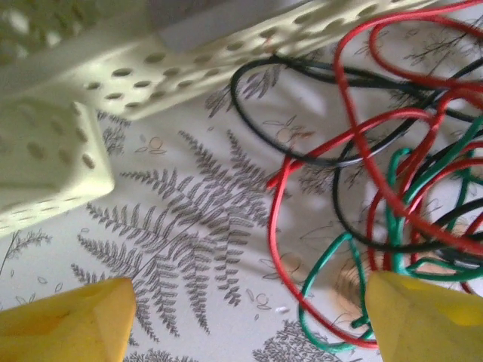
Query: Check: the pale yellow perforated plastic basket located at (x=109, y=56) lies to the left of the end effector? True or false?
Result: True.
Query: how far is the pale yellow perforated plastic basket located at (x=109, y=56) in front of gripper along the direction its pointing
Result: 21 mm.
